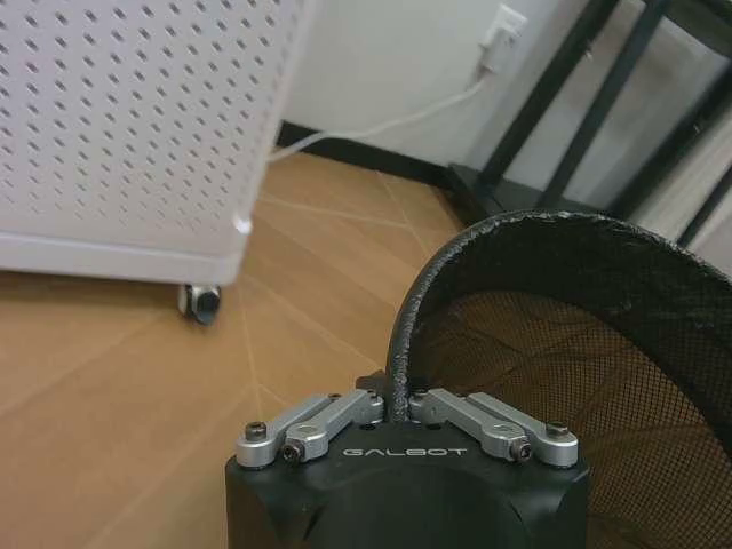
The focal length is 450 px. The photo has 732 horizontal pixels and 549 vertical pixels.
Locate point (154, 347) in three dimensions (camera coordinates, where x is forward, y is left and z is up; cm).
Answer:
(49.8, 23.6, -7.5)

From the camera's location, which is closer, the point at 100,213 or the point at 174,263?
the point at 100,213

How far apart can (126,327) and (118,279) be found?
0.08m

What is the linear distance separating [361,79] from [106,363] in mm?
763

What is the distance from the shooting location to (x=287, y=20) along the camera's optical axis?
0.36m

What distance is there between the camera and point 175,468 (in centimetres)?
41.2

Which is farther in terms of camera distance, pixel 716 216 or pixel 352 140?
pixel 716 216

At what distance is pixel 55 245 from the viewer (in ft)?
1.40

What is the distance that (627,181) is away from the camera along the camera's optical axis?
1461 millimetres

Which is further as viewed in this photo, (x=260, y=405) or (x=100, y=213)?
(x=260, y=405)

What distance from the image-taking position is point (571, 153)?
90.4cm

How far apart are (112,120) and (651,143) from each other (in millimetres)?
1497

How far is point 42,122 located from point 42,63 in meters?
0.05

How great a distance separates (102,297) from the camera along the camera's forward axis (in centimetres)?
51.6

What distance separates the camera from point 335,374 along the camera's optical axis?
22.87 inches

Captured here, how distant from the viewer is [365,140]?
3.493ft

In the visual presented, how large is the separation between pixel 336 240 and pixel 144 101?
18.89 inches

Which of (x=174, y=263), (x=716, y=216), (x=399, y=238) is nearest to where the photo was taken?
(x=174, y=263)

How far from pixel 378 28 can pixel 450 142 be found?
1.129ft

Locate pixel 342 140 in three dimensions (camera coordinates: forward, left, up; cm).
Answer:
(104.2, 5.9, 32.2)

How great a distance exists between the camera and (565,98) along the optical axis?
3.819 feet

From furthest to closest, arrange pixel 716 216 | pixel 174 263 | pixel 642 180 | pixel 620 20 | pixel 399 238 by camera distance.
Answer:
pixel 716 216 > pixel 642 180 > pixel 620 20 > pixel 399 238 > pixel 174 263

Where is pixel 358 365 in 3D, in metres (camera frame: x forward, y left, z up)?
(0.610, 0.013, -0.116)
